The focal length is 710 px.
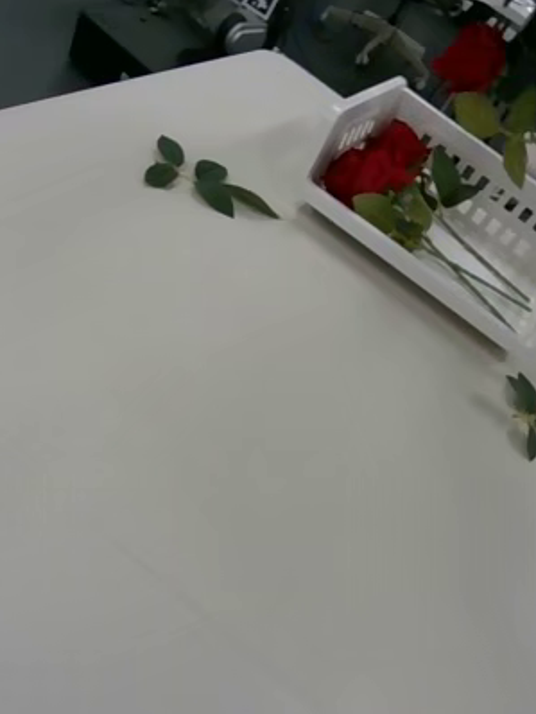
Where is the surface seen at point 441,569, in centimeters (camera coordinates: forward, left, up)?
(55.7, -14.0, -17.1)

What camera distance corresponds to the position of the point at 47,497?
0.456m

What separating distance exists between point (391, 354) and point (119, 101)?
43.7 centimetres

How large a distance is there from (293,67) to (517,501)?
0.813m

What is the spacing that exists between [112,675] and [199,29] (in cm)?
237.9

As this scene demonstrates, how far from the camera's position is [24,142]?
0.700 meters

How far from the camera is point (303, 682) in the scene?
1.455ft

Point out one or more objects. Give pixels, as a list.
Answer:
- red rose (468, 58)

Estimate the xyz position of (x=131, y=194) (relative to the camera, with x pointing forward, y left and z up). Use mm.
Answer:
(719, 137, 164)

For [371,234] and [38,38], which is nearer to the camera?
[371,234]

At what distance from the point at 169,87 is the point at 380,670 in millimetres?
741

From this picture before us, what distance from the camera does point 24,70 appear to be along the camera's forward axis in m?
2.275

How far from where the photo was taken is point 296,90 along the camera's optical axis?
1089mm

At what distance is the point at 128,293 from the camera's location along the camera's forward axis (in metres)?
0.617

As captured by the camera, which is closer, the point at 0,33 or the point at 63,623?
the point at 63,623

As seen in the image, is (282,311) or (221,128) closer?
(282,311)

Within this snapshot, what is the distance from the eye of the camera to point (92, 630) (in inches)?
16.22

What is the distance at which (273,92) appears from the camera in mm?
1042
